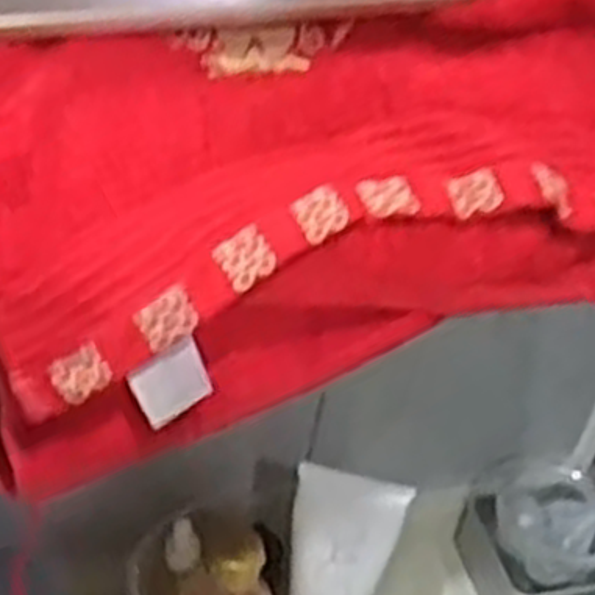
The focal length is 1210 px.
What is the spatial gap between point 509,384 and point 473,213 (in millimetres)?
379

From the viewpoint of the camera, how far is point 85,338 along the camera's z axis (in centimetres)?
42.7

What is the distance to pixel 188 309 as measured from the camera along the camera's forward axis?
44.0cm

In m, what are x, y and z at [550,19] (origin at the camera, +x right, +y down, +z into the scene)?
(0.107, -0.118, 0.521)

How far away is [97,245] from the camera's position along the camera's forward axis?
0.431 m

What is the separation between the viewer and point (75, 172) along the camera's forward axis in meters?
0.439

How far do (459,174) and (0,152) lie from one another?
0.606 feet

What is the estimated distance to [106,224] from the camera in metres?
0.435

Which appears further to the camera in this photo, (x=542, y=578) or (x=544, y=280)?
(x=542, y=578)

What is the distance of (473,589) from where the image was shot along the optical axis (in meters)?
0.811

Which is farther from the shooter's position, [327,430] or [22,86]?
[327,430]

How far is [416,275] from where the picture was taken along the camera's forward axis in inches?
18.70

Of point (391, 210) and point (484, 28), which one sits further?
point (484, 28)

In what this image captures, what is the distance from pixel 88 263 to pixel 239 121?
9.2 centimetres

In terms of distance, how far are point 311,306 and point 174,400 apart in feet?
0.210

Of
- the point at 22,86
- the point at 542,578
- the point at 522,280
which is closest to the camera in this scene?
the point at 22,86

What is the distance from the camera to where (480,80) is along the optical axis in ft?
1.686

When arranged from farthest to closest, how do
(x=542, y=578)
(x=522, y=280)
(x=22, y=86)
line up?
(x=542, y=578) > (x=522, y=280) > (x=22, y=86)

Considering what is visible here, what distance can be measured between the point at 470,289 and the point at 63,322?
163 millimetres

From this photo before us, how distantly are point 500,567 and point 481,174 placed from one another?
399mm

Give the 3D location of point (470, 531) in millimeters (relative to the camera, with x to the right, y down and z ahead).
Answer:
(116, 157, 821)

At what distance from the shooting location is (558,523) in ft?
2.637

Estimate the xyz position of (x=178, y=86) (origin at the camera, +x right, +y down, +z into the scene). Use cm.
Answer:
(-4.7, -8.3, 47.1)
